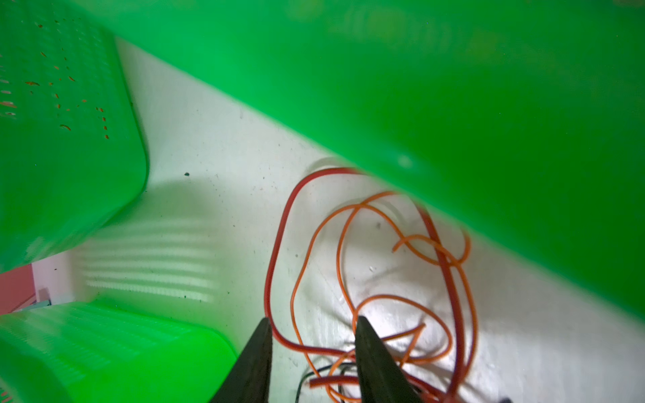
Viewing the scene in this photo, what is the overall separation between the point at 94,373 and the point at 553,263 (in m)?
0.21

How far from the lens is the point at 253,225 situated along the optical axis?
15.4 cm

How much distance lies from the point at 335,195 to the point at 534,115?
85 mm

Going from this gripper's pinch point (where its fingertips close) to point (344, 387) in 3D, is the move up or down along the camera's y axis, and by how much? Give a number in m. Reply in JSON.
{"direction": "down", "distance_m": 0.051}

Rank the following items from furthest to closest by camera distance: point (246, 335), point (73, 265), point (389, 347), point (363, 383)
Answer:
1. point (73, 265)
2. point (246, 335)
3. point (389, 347)
4. point (363, 383)

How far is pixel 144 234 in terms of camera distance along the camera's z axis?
0.718 feet

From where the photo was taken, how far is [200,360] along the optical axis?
0.473 ft

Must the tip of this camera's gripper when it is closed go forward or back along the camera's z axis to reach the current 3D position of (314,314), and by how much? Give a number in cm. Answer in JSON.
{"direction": "forward", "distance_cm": 4.2}

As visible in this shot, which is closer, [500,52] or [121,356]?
[500,52]

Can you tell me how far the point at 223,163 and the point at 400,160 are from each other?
119 millimetres

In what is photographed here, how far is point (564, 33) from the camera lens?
0.249 ft

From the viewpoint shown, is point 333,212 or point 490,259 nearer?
point 490,259

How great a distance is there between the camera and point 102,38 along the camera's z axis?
197 millimetres

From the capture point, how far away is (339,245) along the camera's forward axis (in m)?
0.12

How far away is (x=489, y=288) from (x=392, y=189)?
55mm

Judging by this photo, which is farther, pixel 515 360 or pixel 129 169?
pixel 129 169

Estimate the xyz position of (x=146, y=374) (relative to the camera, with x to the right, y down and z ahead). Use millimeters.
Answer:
(-87, 88, 121)

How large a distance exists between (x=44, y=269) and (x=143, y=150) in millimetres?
364

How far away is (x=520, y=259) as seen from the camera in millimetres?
90

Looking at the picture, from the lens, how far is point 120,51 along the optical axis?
212 mm

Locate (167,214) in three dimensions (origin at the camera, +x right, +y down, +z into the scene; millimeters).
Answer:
(-125, 11, 199)

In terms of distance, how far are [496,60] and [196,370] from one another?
209mm

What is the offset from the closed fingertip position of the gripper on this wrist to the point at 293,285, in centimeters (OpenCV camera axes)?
(-0.9, 0.0, 4.8)

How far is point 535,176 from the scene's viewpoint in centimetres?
8.4

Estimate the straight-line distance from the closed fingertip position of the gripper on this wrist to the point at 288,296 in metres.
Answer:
0.05

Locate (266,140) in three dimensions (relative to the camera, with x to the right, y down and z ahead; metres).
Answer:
(-0.027, -0.036, 0.143)

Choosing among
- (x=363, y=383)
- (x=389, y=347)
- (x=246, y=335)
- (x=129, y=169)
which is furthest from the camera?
(x=129, y=169)
